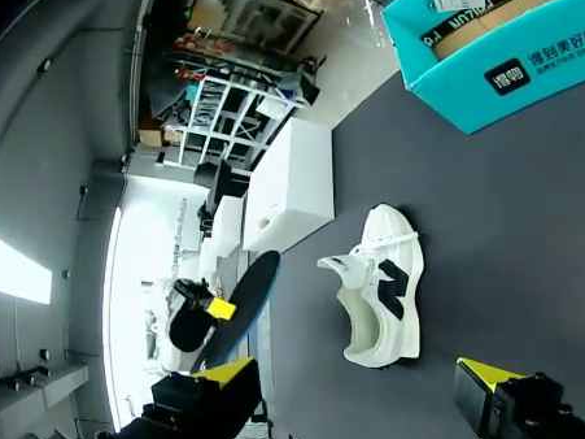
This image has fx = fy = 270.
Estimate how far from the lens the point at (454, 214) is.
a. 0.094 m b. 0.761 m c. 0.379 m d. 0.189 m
c
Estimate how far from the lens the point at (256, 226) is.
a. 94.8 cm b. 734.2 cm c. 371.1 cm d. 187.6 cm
a
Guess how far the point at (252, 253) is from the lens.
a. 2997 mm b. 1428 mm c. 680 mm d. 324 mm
b
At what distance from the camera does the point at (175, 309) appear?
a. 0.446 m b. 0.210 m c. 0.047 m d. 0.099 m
a
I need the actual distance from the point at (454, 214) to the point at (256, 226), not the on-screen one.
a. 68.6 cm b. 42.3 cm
a
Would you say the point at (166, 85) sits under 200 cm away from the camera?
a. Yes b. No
b
